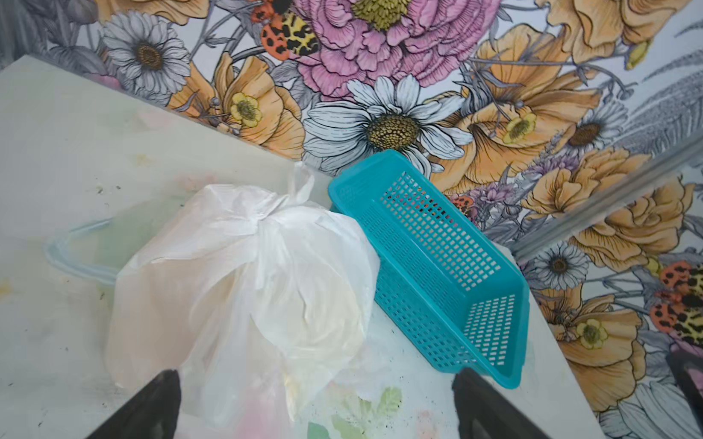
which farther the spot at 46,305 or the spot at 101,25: The spot at 101,25.
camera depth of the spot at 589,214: 0.805 m.
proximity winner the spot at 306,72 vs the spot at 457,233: The spot at 306,72.
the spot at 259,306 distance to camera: 0.260 m.
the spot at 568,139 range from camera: 0.657 m.
